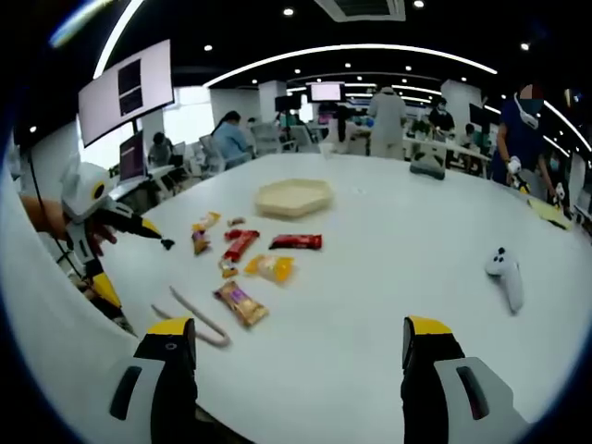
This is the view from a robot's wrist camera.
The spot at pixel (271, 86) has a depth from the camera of 188.8 in.
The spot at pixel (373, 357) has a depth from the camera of 6.5 in.
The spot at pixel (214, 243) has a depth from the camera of 14.9 in.
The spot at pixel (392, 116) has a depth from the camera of 70.2 in.
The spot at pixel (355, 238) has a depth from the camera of 14.2 in.
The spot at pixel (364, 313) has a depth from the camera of 8.6 in.
